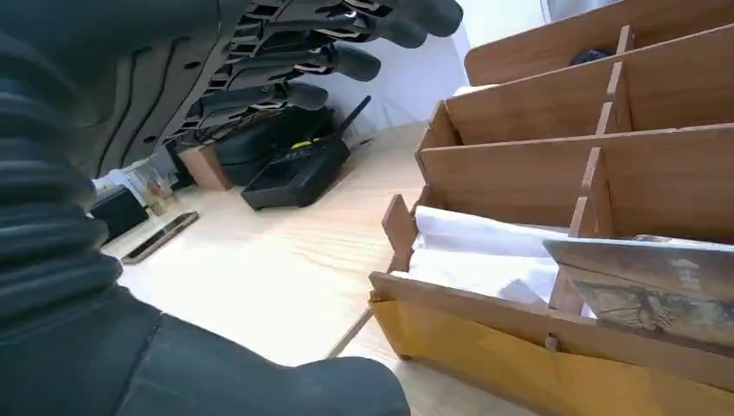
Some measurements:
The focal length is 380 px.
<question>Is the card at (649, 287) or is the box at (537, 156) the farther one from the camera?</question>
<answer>The box is farther.</answer>
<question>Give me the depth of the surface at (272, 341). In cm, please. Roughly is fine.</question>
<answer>Depth: 31 centimetres.</answer>
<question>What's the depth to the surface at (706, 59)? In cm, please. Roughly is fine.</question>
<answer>Roughly 16 centimetres.</answer>
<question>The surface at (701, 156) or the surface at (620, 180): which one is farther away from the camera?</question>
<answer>Probably the surface at (620, 180).</answer>
